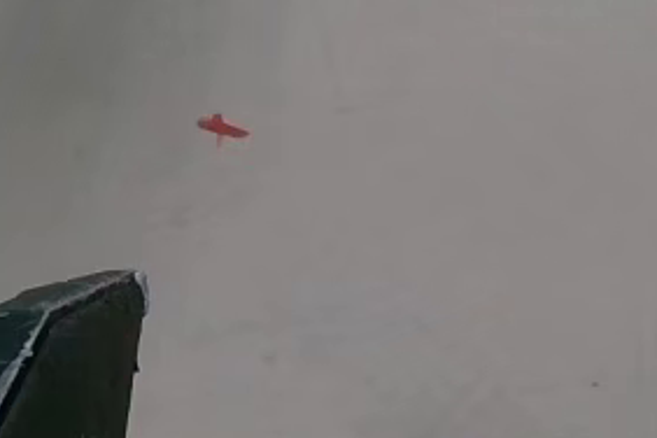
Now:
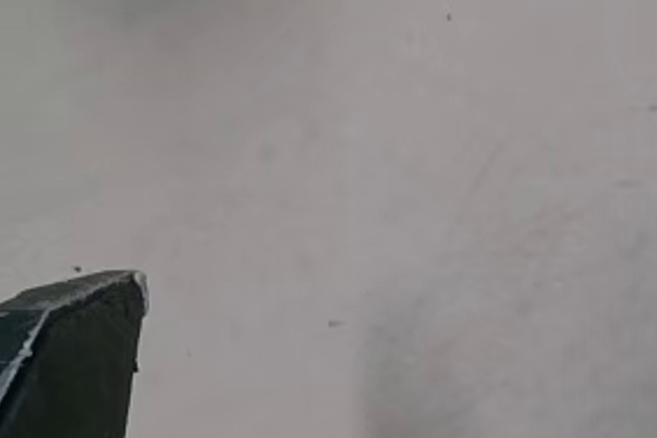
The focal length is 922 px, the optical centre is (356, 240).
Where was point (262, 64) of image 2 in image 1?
[222, 261]
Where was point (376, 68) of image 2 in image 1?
[316, 287]
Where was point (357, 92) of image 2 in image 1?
[296, 303]
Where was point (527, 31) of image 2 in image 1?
[449, 284]
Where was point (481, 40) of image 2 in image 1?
[409, 283]
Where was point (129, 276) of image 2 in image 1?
on the gripper
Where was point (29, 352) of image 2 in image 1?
on the gripper
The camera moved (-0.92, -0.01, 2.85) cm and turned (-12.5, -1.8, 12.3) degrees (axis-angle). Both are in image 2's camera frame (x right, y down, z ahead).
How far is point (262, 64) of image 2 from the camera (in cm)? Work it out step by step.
In image 1: (222, 261)
Lens distortion: small
Corrected for the turn = (222, 261) rotated by (12.5, 1.8, -12.3) degrees = (235, 85)
Parallax in x = 235 − 262 = -27 px
Pixels from centre = 235 − 356 = -121 px
Depth = (focal length × move right − pixels from centre × move ahead) / parallax = (922 × (-0.92) − (-121) × 2.85) / (-27) = (-848.24 − (-344.85)) / (-27) = -503.39 / (-27) = 18.6 cm
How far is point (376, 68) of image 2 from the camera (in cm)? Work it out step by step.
In image 1: (316, 287)
Lens distortion: small
Corrected for the turn = (316, 287) rotated by (12.5, 1.8, -12.3) degrees = (334, 90)
Parallax in x = 334 − 376 = -42 px
Pixels from centre = 334 − 356 = -22 px
Depth = (focal length × move right − pixels from centre × move ahead) / parallax = (922 × (-0.92) − (-22) × 2.85) / (-42) = (-848.24 − (-62.7)) / (-42) = -785.54 / (-42) = 18.7 cm
